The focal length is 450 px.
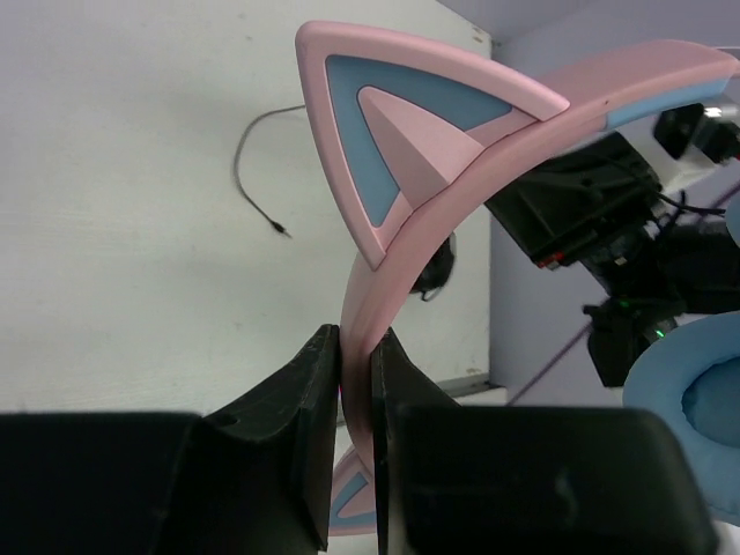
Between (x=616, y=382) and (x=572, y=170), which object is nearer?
(x=572, y=170)

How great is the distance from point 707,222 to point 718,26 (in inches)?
22.18

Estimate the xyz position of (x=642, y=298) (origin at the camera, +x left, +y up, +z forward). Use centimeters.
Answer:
(-23.1, -1.3, 38.4)

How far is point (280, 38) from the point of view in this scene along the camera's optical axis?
0.615 meters

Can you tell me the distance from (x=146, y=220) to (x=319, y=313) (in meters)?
0.258

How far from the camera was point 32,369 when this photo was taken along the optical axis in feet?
1.421

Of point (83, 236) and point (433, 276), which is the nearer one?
point (83, 236)

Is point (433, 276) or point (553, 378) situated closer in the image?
point (433, 276)

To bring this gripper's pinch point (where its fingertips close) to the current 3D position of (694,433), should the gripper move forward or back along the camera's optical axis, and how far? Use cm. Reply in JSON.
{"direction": "forward", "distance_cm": 3.1}

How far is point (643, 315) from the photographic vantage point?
0.378 meters

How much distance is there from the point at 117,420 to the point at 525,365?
94.1 centimetres

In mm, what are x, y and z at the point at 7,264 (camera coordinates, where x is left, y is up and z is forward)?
(346, 18, 422)

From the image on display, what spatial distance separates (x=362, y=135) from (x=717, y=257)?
0.335m

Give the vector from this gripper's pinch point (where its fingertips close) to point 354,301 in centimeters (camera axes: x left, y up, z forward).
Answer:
(-0.1, 1.2, -2.4)

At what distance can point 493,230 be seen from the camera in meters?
0.946

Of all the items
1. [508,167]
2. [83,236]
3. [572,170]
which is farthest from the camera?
[83,236]

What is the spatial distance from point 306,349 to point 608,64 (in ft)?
0.329

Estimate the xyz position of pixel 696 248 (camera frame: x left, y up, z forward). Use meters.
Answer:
(-0.241, 0.027, 0.333)

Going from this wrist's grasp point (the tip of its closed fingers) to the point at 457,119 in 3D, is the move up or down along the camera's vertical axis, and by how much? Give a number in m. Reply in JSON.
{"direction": "up", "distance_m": 0.055}

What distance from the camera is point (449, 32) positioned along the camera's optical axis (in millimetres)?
849

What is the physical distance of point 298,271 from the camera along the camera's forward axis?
0.630 m

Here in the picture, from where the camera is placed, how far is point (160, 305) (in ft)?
1.675

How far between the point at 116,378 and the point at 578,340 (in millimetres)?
741

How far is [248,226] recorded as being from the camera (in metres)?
0.582

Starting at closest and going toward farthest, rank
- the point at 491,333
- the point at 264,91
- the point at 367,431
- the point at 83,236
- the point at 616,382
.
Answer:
the point at 367,431
the point at 616,382
the point at 83,236
the point at 264,91
the point at 491,333

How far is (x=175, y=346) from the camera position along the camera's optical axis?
52.0cm

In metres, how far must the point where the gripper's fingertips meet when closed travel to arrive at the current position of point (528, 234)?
0.230
